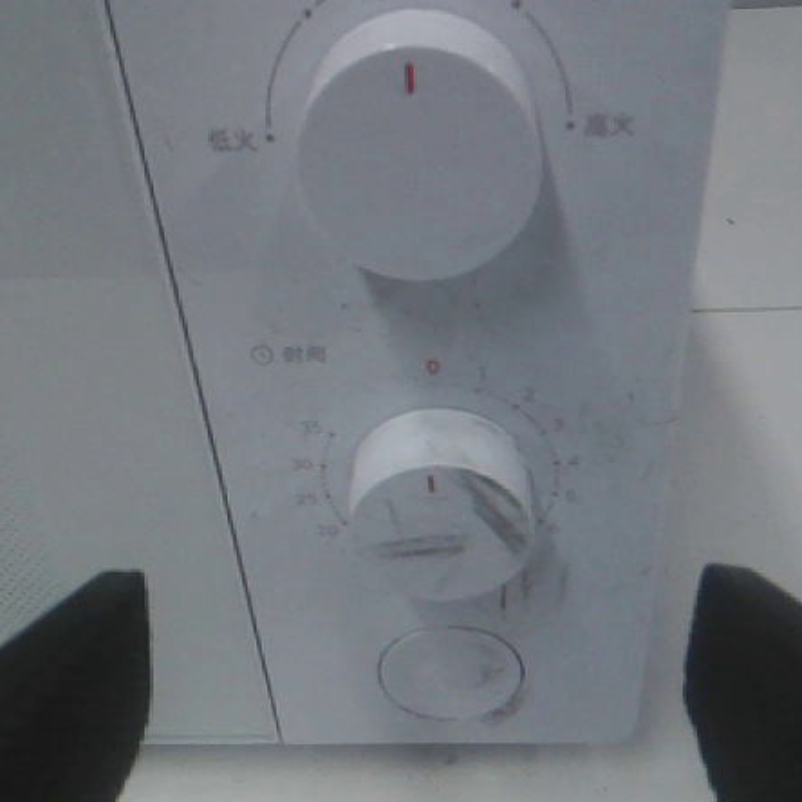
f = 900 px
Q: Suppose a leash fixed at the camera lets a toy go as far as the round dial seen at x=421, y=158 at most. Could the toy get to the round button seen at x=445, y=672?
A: No
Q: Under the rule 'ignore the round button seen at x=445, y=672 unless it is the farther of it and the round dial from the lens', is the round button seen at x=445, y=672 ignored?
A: No
